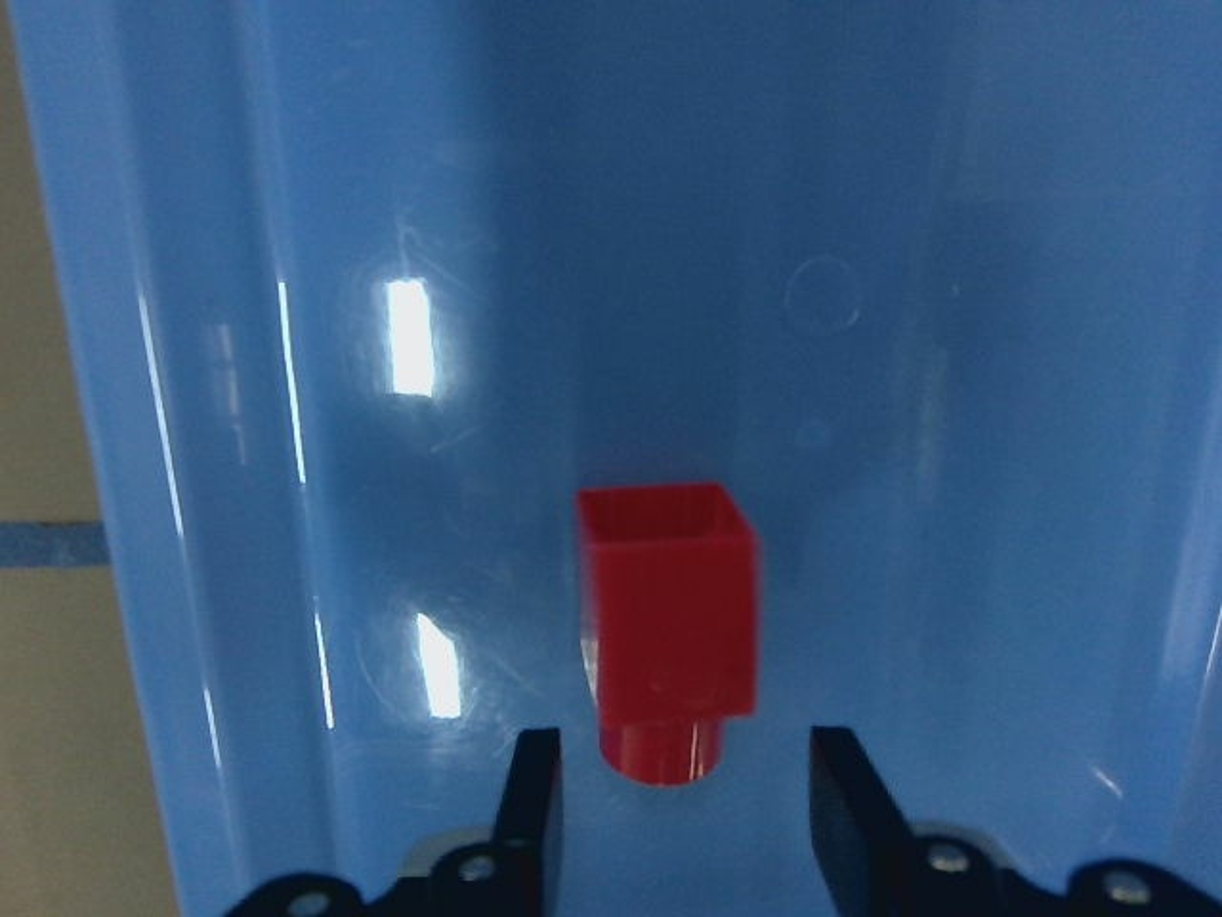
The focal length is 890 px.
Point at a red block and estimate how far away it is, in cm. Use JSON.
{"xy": [663, 631], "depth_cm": 15.9}
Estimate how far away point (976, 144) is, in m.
0.17
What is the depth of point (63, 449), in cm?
16.9
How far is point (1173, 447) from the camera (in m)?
0.20
